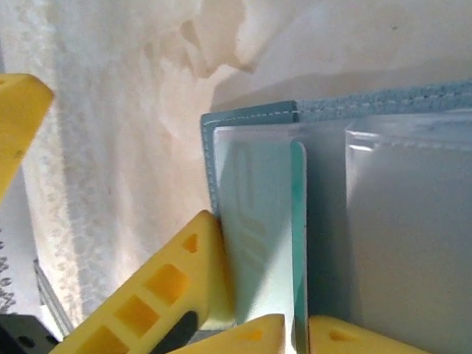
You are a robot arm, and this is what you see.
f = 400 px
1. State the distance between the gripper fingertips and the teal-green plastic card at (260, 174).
approx 4.2cm
